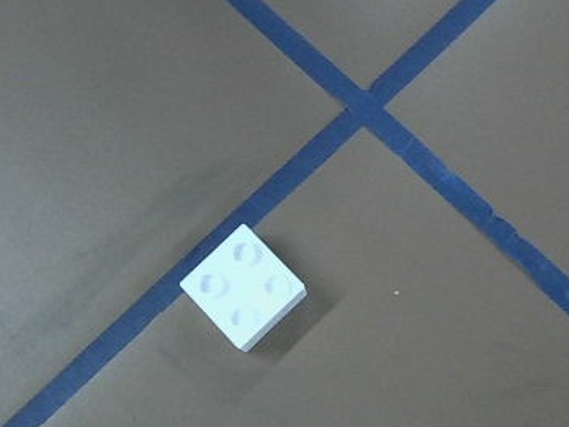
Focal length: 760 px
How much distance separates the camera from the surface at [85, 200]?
0.297 metres.
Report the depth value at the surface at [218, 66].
Maybe 0.307 metres.
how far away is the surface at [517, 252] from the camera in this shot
Somewhere near 0.279 metres.
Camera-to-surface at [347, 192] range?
0.290 metres or so.
